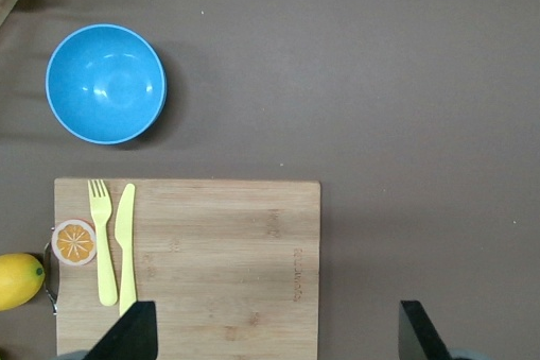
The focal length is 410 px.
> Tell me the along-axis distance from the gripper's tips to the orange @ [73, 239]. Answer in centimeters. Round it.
33cm
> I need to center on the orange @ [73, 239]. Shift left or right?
left
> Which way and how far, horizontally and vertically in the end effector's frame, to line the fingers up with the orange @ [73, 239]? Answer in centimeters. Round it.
left by 27cm / down by 7cm
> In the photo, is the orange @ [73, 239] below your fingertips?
no
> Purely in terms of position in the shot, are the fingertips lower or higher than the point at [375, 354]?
higher
